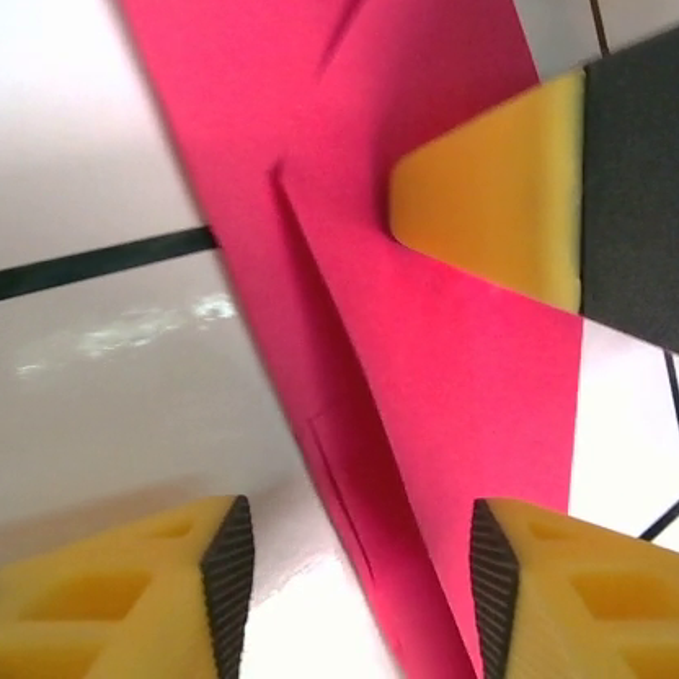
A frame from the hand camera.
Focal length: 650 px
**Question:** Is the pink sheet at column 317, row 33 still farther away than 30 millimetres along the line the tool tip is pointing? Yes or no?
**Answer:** Yes

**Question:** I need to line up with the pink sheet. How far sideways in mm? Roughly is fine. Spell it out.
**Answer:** Left eight millimetres

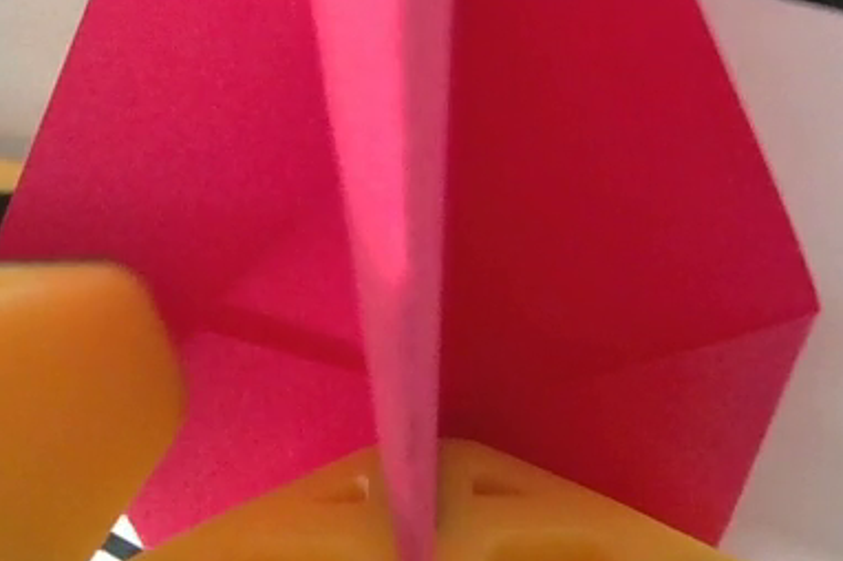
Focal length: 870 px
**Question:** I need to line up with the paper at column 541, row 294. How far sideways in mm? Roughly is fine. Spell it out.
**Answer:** Right twelve millimetres

